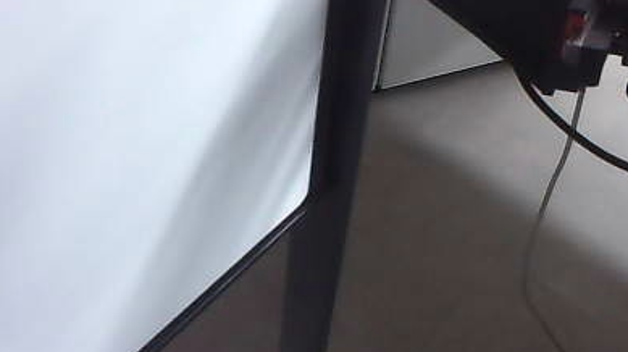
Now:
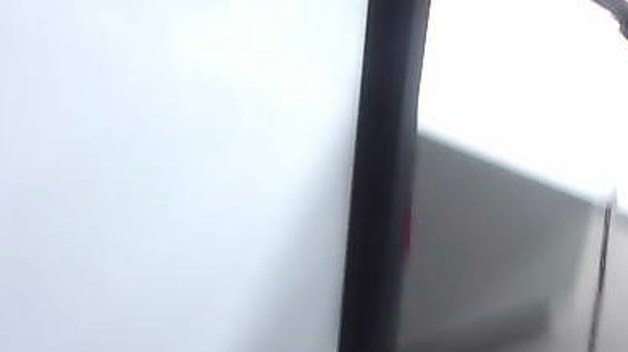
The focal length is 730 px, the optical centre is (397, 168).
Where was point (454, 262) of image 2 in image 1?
out of view
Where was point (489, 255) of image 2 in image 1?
out of view
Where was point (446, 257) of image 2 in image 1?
out of view
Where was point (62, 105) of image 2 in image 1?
out of view
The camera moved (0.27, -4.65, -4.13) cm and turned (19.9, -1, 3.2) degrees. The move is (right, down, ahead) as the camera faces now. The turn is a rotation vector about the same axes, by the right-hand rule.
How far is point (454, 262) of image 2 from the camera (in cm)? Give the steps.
Match in image 1: out of view, so can't triangulate
Depth by eye ≈ 141.2 cm
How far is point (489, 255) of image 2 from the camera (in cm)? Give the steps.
Match in image 1: out of view, so can't triangulate
Depth by eye ≈ 136.4 cm
